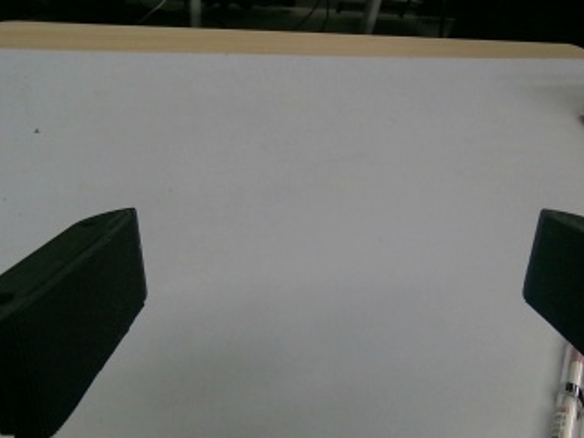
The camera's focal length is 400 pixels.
| the spot at <400, 126> distance from lens (mm) | 327 |
| spatial distance the spot at <108, 79> to the spot at <258, 44> (mm) | 190 |
| the spot at <356, 203> depth (mm) | 257 |
| camera depth of the spot at <148, 334> (mm) | 180 |
| real distance the spot at <356, 203> to the spot at <148, 334> (mm) | 145 |
| the spot at <117, 104> camera distance (mm) | 285 |
| which nearer the spot at <22, 70> or the spot at <258, 44> | spot at <22, 70> |
